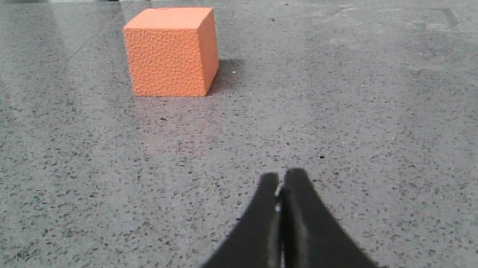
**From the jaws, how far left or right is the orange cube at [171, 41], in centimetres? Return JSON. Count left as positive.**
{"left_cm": 9.1}

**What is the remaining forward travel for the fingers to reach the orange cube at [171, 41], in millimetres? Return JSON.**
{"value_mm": 235}

